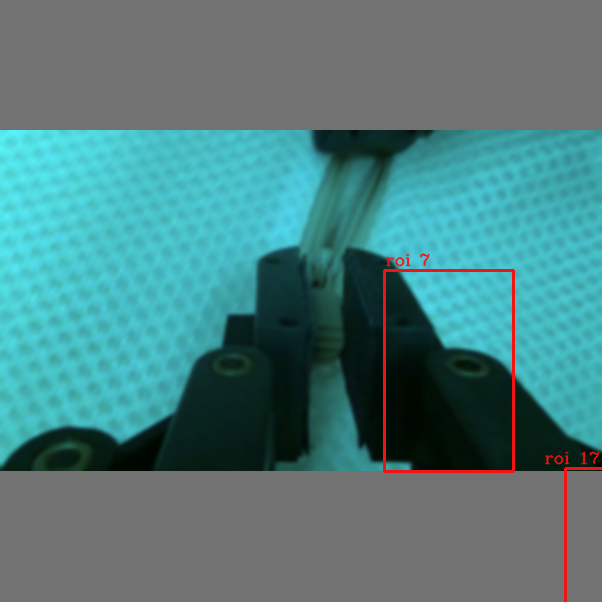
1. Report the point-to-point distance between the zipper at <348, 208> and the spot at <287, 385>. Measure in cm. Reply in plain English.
The actual distance between the zipper at <348, 208> and the spot at <287, 385> is close to 6.9 centimetres.
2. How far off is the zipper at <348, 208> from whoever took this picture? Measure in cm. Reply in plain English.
As far as I can tell, the zipper at <348, 208> is 12.6 centimetres from the camera.
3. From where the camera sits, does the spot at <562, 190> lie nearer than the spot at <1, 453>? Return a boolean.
False
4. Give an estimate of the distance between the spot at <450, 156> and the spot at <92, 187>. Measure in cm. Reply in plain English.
A string stretched from the spot at <450, 156> to the spot at <92, 187> would measure 9.3 centimetres.
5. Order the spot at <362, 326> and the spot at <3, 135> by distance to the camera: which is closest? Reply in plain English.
Checking the spot at <362, 326> against the spot at <3, 135>, the one with less depth is the spot at <362, 326>.
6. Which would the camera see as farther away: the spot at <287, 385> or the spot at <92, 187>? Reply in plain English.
Of the spot at <287, 385> and the spot at <92, 187>, the one with the larger depth is the spot at <92, 187>.
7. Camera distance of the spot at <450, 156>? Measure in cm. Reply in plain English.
Looking through the camera, the spot at <450, 156> is about 13.4 centimetres away.
